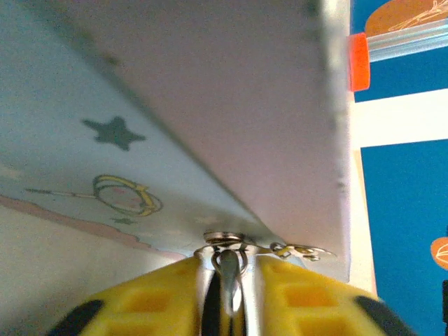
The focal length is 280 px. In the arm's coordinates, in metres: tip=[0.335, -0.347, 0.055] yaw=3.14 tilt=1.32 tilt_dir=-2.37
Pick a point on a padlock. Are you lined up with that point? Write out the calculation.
Padlock: at (228, 287)
Going straight down, the gripper lands at: (139, 268)
Offset right in the picture ≈ -0.024 m (as if seen from straight overhead; perspective puts the point's pixel right of the landing spot)
Offset up in the picture ≈ -0.003 m
Picture right, in the arm's axes = (cos(yaw), sin(yaw)) = (cos(3.14), sin(3.14)) = (-1.000, 0.002)
Picture up, in the arm's axes = (-sin(yaw), cos(yaw)) = (-0.002, -1.000)
Move = offset right * picture right + offset up * picture up = -0.024 * (-1.000, 0.002) + (-0.003) * (-0.002, -1.000) = (0.024, 0.003) m
New position = tip + move = (0.335, -0.347) + (0.024, 0.003) = (0.359, -0.344) m
Length of the move = sqrt(0.024^2 + 0.003^2) = 0.024 m
Lined up (within 0.02 m)? 0.024 >= 0.02, so no
